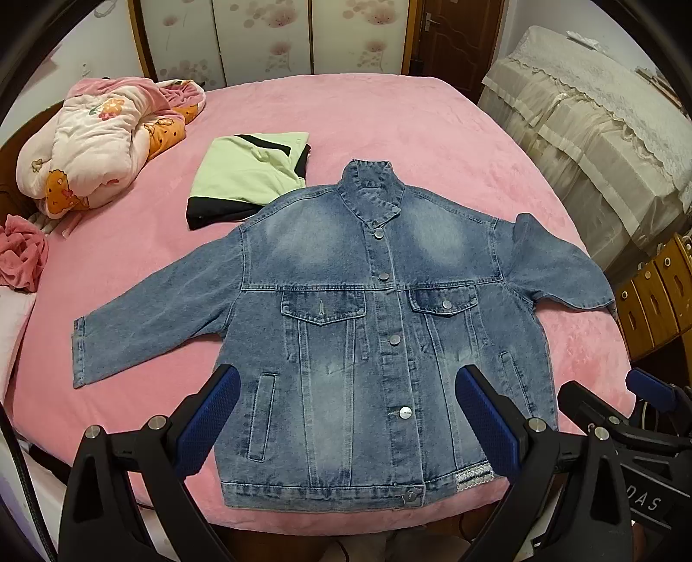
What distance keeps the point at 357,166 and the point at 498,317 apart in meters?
0.383

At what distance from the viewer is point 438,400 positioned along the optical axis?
11.66 inches

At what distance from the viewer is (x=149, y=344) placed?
1.130ft

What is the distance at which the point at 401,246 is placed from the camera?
41.5 centimetres

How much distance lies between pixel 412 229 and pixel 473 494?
420 mm

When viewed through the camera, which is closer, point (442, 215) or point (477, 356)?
point (477, 356)

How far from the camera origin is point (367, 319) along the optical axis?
1.165 ft

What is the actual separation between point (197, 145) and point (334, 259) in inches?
28.54

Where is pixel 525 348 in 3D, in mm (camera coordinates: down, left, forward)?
(81, -273, 321)

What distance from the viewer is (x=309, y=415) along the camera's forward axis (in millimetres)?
301

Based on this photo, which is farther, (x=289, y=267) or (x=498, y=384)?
(x=289, y=267)

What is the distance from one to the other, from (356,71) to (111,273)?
2.050 metres

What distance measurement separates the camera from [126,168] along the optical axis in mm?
573

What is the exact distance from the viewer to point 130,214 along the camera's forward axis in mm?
519

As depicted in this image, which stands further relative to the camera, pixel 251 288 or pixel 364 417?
pixel 251 288

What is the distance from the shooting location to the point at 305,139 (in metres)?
0.562

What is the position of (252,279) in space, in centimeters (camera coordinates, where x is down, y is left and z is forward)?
(-2.1, 13.2, 38.6)
